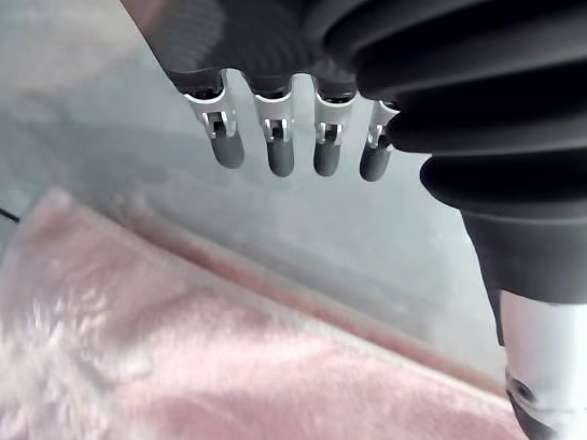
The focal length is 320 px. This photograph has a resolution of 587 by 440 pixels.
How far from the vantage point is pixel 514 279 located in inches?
2.53

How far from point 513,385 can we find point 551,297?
1.41 inches

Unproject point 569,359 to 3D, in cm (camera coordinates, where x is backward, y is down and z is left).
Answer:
(-6.4, 2.9, -5.8)

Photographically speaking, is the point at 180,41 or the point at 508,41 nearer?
the point at 508,41

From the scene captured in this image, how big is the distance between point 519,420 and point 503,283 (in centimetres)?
4.9

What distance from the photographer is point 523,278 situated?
2.44 inches

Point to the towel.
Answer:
(223, 397)

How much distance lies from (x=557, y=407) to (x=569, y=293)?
0.037 metres

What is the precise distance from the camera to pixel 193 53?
8.0 centimetres

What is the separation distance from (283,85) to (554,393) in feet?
0.350

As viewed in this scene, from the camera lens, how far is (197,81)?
0.097 meters

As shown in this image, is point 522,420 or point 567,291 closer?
point 567,291

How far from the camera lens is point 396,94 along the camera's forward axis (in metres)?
0.061

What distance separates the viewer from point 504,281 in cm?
6.7

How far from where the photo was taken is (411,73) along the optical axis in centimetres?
5.5

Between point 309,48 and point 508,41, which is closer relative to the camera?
point 508,41

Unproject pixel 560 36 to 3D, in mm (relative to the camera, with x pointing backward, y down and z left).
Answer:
(-38, -22, -32)

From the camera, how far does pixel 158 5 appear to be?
6.8 cm
